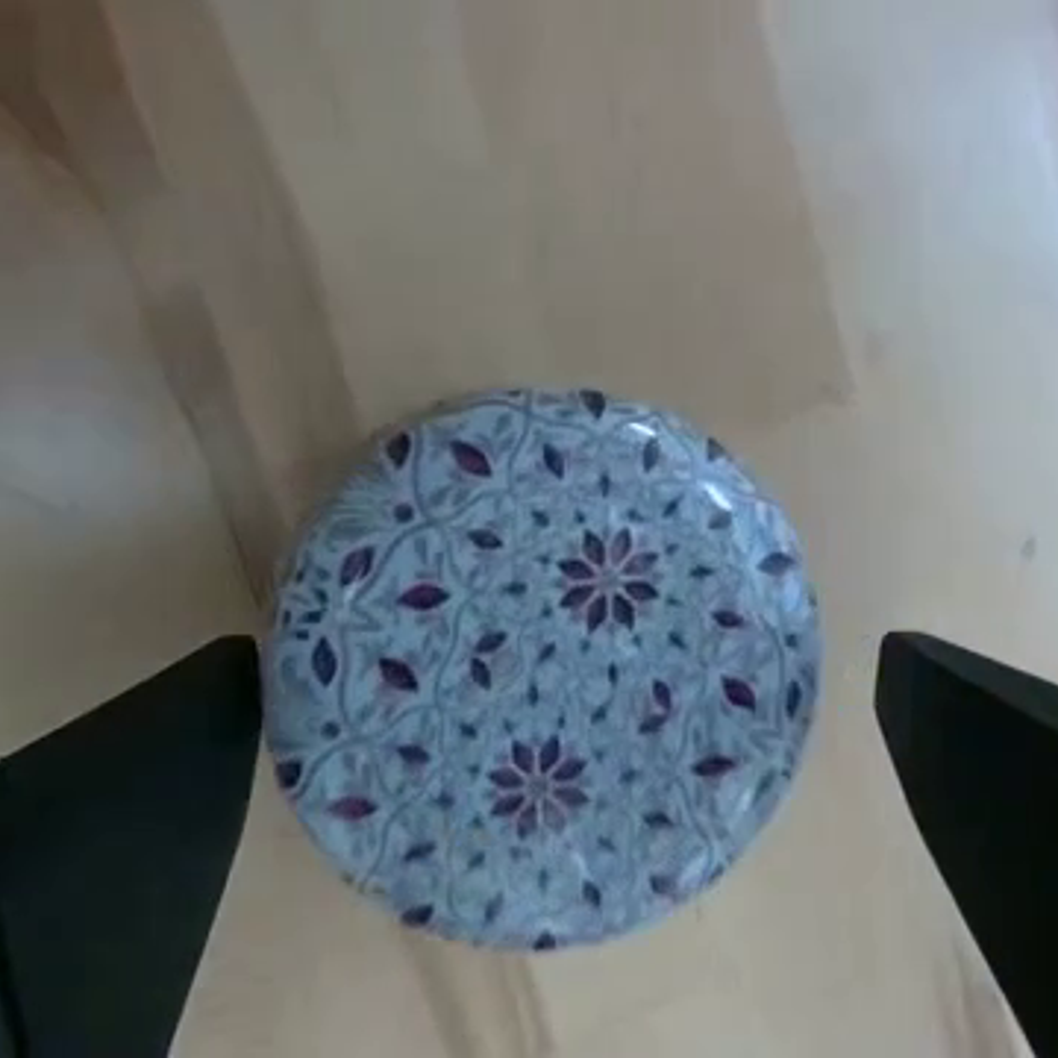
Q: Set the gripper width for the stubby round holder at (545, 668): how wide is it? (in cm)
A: Probably around 6.0cm.
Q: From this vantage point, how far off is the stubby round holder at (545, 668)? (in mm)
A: It's 102mm away.
